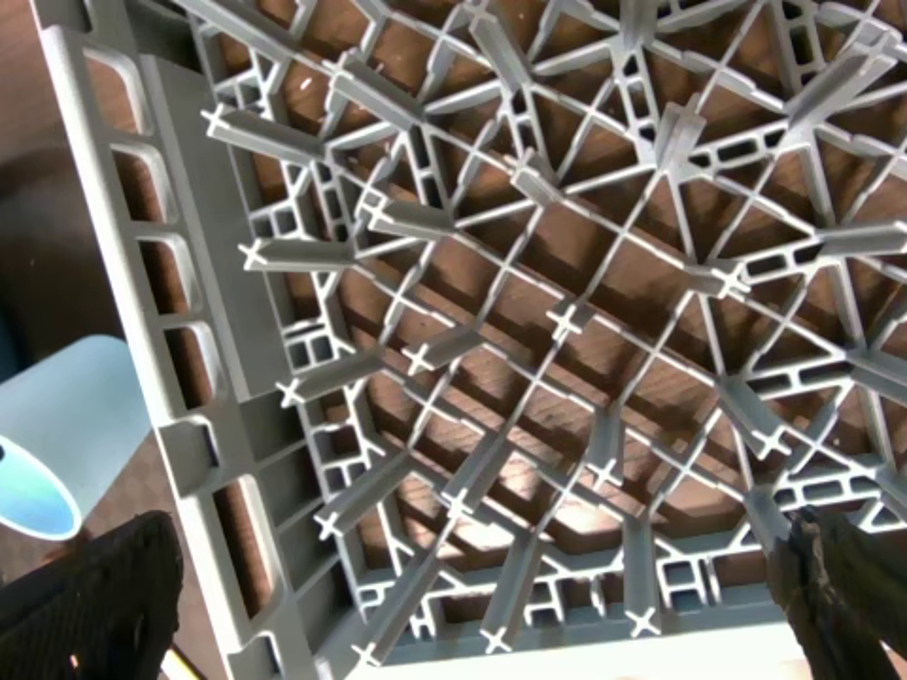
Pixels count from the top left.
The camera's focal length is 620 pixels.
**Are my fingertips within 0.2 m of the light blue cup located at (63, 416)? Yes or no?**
No

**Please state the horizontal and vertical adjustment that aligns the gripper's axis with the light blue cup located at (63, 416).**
0.192 m to the left / 0.081 m down

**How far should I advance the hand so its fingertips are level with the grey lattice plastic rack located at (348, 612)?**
0.160 m

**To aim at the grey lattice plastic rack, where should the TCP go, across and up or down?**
0.065 m to the left / 0.195 m down

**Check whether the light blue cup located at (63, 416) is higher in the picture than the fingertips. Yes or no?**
Yes

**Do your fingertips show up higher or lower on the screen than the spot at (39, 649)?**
Higher

